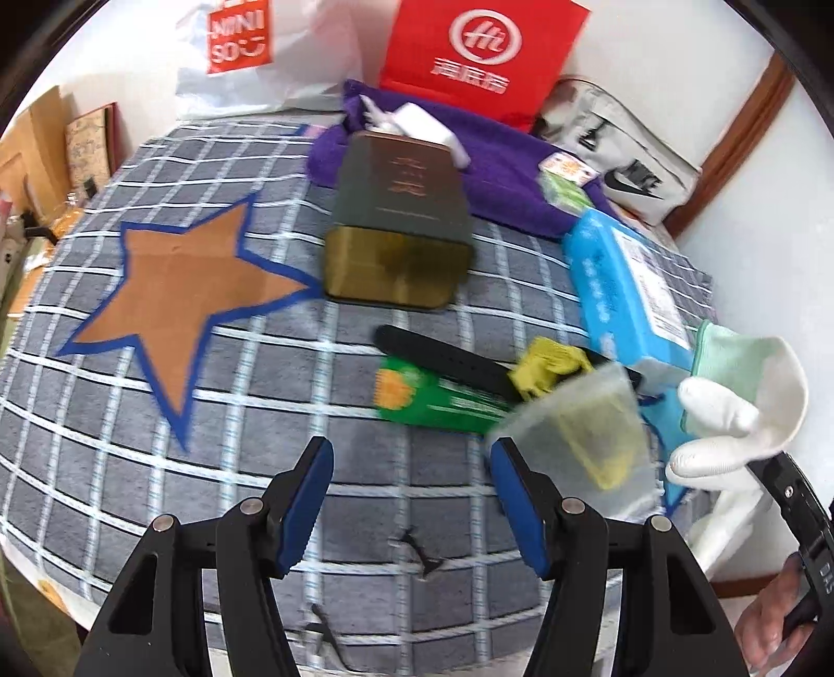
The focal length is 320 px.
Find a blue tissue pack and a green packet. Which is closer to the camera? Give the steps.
Blue tissue pack: at (632, 316), depth ≈ 18.7 cm
Green packet: at (412, 396), depth ≈ 16.1 cm
Compare the depths: 16.1 < 18.7
Closer: green packet
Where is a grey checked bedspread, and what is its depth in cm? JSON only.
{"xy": [265, 365], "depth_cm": 15.9}
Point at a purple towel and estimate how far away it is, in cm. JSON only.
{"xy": [502, 189], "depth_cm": 23.8}
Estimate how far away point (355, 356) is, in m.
0.18
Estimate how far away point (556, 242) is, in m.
0.29
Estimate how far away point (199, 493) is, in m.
0.12
